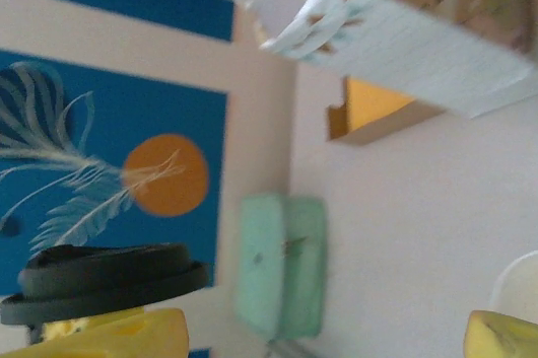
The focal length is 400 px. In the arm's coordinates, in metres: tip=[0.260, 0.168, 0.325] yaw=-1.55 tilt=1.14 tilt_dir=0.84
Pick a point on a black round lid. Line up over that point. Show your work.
Black round lid: at (69, 282)
Going straight down, the gripper lands: right of the picture
Offset right in the picture ≈ -0.107 m
Offset up in the picture ≈ 0.007 m
Picture right, in the arm's axes = (cos(yaw), sin(yaw)) = (cos(-1.55), sin(-1.55)) = (0.021, -1.000)
Picture up, in the arm's axes = (-sin(yaw), cos(yaw)) = (1.000, 0.021)
Move = offset right · picture right + offset up · picture up = -0.107 · (0.021, -1.000) + 0.007 · (1.000, 0.021) = (0.005, 0.107) m
Goal = tip + move = (0.260, 0.168) + (0.005, 0.107) = (0.265, 0.275) m
Distance to move = √(0.005² + 0.107²) = 0.107 m
Lined up already (within 0.02 m)? 0.107 ≥ 0.02, so no
